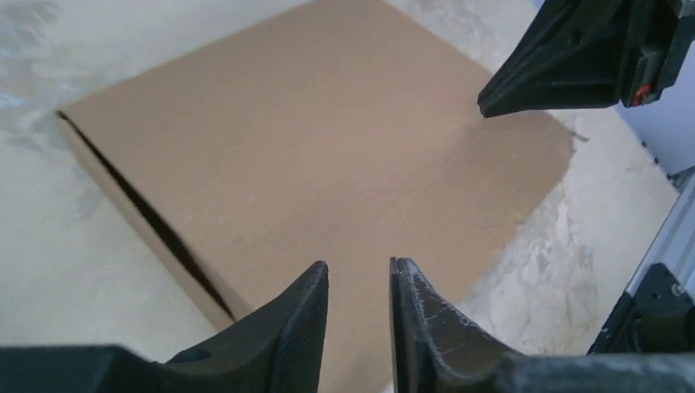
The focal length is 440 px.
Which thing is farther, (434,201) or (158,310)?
(158,310)

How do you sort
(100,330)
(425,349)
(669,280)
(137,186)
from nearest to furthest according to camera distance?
(425,349), (137,186), (100,330), (669,280)

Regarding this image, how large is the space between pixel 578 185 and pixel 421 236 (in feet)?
1.102

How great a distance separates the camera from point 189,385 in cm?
4.5

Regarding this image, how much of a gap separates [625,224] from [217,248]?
0.486m

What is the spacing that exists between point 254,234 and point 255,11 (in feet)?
0.858

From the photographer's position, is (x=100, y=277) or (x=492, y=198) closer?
(x=492, y=198)

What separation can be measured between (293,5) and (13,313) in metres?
0.330

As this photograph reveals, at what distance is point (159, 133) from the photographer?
264 millimetres

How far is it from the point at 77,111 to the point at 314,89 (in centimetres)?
13.8

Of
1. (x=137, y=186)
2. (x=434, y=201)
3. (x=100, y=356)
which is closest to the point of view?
(x=100, y=356)

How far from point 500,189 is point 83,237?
276mm

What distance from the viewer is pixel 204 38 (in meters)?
0.387

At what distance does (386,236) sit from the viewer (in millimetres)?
250

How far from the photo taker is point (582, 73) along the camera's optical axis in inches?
9.20

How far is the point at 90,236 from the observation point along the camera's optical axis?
0.310 meters

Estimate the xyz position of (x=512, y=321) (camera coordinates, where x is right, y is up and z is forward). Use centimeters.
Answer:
(15.6, -11.8, 40.6)

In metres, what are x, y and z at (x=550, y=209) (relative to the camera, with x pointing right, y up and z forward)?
(0.223, -0.015, 0.468)

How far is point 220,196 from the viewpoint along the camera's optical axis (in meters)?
0.248

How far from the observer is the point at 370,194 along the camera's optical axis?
10.36 inches

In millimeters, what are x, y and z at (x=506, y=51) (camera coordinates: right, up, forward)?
(195, 178, 526)

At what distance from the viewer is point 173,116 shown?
27.3 centimetres

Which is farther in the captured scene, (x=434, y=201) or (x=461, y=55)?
(x=461, y=55)
